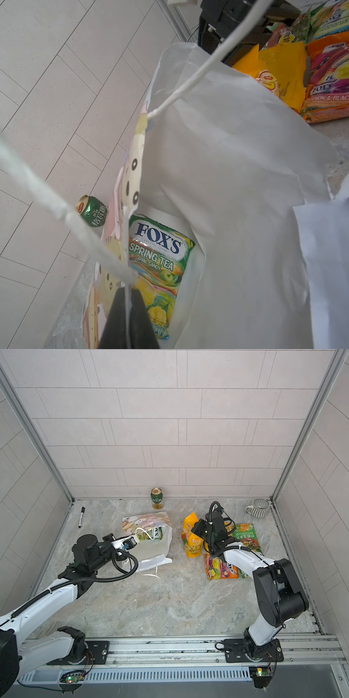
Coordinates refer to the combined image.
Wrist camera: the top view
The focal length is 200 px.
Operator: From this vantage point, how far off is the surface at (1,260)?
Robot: The camera is 35.2 cm from the surface at (1,260).
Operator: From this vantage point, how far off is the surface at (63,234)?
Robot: The camera is 45.6 cm from the surface at (63,234).
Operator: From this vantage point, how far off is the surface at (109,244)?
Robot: The camera is 11.4 cm from the surface at (109,244).
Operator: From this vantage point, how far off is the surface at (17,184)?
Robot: The camera is 38.0 cm from the surface at (17,184).
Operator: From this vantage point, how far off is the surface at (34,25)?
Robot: The camera is 40.7 cm from the surface at (34,25).
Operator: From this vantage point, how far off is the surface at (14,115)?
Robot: The camera is 37.5 cm from the surface at (14,115).
